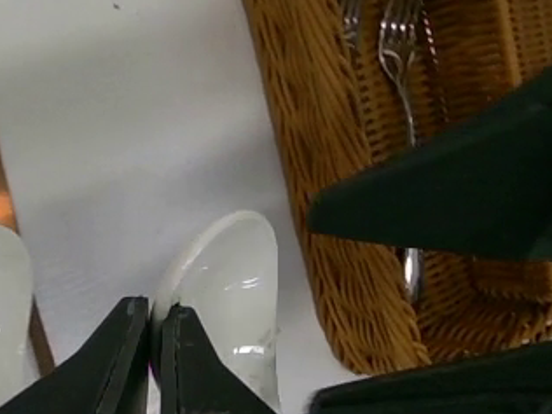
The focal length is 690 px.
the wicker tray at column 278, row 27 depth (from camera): 32.0 cm.
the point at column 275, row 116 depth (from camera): 34.0 cm.
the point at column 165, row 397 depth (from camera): 9.1 cm.
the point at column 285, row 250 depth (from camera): 35.1 cm.
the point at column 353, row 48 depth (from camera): 37.0 cm.
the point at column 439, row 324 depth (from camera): 40.9 cm.
